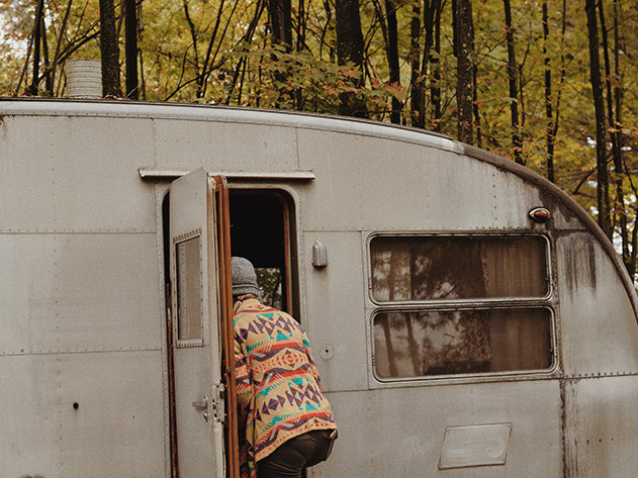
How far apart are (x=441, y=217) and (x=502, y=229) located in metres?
0.44

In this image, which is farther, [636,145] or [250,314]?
[636,145]

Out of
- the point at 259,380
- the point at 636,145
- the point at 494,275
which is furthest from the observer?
the point at 636,145

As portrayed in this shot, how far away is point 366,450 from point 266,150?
1.93 metres

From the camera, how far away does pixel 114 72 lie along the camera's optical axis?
27.5 feet

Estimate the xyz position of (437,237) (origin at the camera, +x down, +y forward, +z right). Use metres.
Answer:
(-0.01, 5.59, 0.77)

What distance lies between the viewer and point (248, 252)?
7306 mm

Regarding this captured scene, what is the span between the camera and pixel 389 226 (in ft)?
17.9

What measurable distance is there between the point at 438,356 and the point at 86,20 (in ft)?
32.7

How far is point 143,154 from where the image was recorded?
5080 mm

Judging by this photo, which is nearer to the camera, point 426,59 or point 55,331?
point 55,331

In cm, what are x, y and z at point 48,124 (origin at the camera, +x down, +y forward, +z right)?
(-66, 497, -155)

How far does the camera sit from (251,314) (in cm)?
464

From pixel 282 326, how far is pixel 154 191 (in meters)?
1.17

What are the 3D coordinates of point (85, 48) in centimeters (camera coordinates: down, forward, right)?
(-311, 1408, -380)

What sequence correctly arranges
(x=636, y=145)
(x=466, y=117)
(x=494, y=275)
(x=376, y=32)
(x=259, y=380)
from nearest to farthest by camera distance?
(x=259, y=380)
(x=494, y=275)
(x=466, y=117)
(x=636, y=145)
(x=376, y=32)

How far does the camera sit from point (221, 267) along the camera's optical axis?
4.44 meters

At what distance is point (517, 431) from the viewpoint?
18.1 ft

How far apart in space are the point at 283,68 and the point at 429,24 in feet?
8.92

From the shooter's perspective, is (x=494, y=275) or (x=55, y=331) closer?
(x=55, y=331)

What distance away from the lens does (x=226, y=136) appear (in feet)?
17.3

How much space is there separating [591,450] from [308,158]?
8.68ft

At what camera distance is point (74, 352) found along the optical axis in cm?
482
